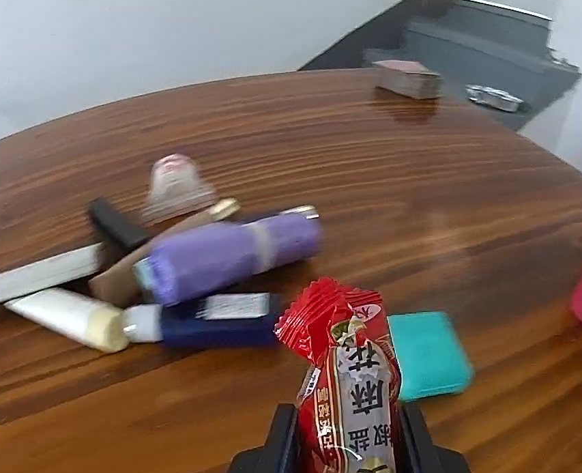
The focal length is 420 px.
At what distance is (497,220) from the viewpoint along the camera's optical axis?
1.096 feet

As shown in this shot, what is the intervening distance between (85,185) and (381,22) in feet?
6.214

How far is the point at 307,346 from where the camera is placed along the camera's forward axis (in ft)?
0.378

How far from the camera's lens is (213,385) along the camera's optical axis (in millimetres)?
205

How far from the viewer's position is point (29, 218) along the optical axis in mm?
361

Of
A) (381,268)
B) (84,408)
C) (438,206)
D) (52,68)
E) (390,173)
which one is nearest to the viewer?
(84,408)

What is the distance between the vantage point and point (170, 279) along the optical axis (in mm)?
211

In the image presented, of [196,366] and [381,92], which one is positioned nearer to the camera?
[196,366]

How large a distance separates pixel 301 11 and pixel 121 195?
1.693 metres

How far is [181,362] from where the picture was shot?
0.714ft

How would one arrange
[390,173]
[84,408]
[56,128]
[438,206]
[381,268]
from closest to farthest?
[84,408] < [381,268] < [438,206] < [390,173] < [56,128]

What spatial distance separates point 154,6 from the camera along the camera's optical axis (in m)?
1.518

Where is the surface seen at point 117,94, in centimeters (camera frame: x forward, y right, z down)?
(167.9, -77.1, -64.8)

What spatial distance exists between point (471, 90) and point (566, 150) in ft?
1.487

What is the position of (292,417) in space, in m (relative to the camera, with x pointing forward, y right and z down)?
(0.101, 0.000, 0.046)

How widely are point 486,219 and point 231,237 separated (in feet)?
0.740

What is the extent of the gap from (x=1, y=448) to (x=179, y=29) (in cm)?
179.5

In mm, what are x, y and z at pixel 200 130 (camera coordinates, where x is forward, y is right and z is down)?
(507, -113, -134)

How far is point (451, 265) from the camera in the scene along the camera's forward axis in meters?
0.283

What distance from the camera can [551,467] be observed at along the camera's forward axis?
5.99 inches

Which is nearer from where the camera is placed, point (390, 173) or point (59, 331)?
point (59, 331)

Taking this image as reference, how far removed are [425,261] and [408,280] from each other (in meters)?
0.027
